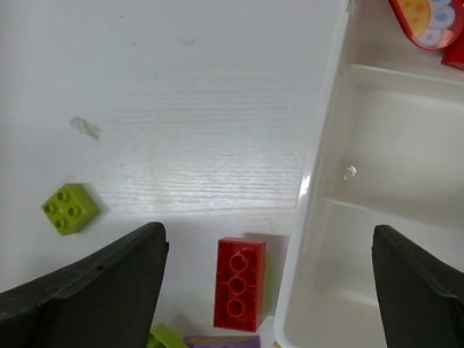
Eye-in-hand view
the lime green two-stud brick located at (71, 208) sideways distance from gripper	17.0 cm to the left
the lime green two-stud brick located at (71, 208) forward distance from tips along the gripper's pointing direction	13.6 cm
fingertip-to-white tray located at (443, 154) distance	22.4 cm
